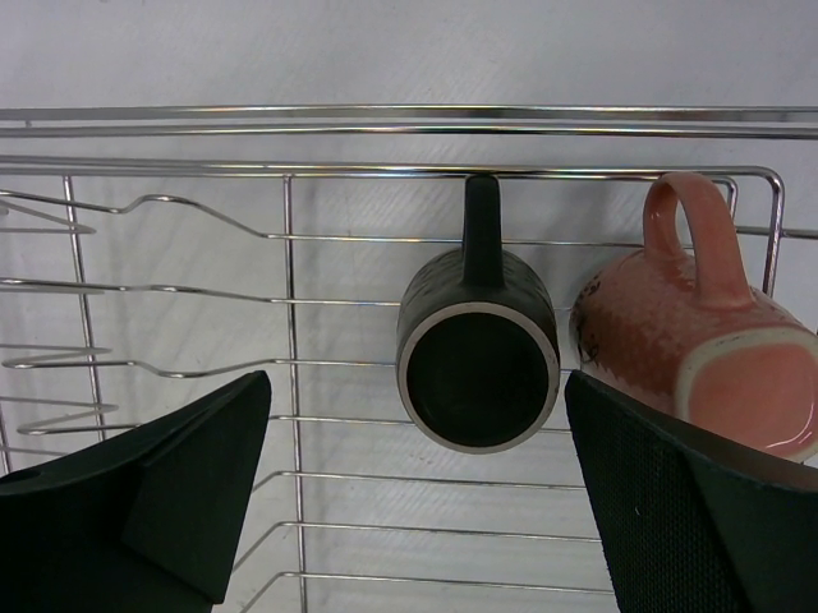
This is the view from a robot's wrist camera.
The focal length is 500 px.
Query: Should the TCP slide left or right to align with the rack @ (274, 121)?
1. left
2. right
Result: 1
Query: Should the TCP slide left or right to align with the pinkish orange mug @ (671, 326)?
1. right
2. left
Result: 1
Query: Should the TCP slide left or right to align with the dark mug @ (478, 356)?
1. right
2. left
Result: 1
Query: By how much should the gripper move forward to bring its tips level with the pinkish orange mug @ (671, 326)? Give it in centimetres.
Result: 1.2 centimetres
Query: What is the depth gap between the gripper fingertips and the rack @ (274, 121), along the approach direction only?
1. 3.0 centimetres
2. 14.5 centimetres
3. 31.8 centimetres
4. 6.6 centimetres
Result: 2
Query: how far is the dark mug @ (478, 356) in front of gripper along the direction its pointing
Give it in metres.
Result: 0.006 metres
